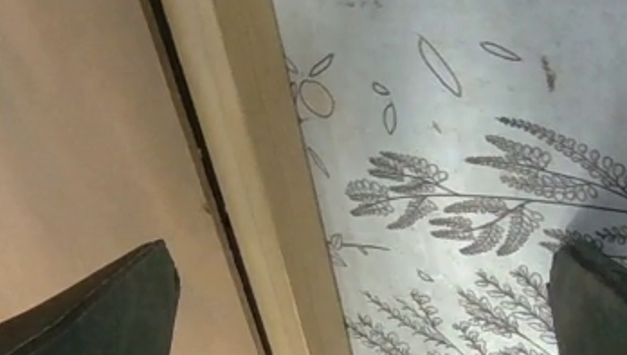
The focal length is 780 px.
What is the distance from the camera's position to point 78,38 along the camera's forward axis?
7.40 inches

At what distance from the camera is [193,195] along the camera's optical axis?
19.8cm

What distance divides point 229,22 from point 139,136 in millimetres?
55

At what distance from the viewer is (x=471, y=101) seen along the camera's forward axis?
0.14m

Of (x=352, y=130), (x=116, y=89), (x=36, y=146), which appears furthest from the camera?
(x=36, y=146)

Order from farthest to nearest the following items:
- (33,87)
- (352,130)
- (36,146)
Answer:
(36,146), (33,87), (352,130)

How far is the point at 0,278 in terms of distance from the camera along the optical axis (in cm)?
34.1

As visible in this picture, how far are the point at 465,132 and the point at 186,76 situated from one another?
0.199 feet

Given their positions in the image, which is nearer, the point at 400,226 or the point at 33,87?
the point at 400,226

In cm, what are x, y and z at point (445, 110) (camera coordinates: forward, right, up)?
(14.6, 2.5, 1.3)

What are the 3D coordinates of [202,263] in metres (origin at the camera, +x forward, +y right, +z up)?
(0.217, -0.030, -0.024)

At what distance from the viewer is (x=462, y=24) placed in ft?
0.43

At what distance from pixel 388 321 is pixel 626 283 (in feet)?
0.32

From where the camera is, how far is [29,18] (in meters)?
0.20

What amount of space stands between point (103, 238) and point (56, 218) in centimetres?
2.4

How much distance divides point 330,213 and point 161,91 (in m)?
0.05

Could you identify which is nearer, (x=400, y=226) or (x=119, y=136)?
(x=400, y=226)

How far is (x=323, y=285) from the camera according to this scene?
7.96 inches

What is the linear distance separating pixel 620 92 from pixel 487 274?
0.193 ft

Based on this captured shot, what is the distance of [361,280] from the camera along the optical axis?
0.649 feet

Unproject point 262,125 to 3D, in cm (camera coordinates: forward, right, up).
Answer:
(16.9, -1.1, 1.1)

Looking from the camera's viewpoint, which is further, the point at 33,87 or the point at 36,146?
the point at 36,146

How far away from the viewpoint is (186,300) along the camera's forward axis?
0.776ft
